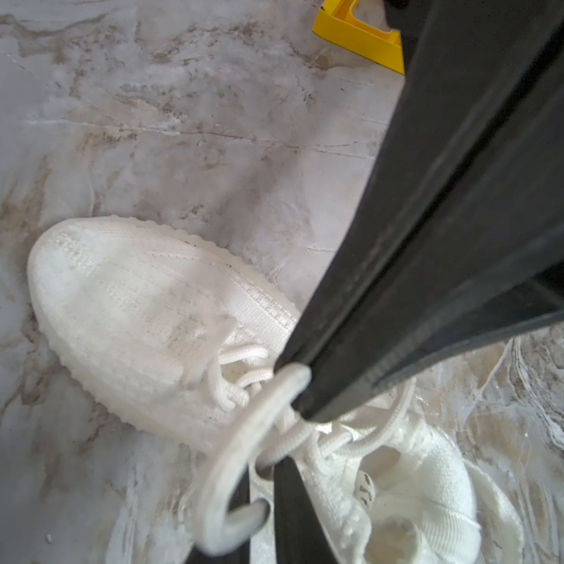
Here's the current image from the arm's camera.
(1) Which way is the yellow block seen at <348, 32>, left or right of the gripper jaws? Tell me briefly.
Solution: Right, I think.
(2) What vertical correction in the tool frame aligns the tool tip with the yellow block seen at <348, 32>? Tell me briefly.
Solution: A correction of 5.7 inches up.
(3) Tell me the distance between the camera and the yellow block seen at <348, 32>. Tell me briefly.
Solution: Somewhere near 9.5 inches.
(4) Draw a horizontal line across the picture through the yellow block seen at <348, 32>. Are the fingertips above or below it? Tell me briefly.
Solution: In the picture, the fingertips are below the yellow block seen at <348, 32>.
